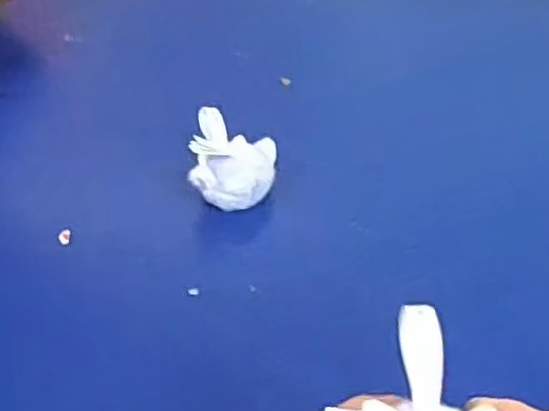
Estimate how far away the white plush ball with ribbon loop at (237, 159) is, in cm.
56.2
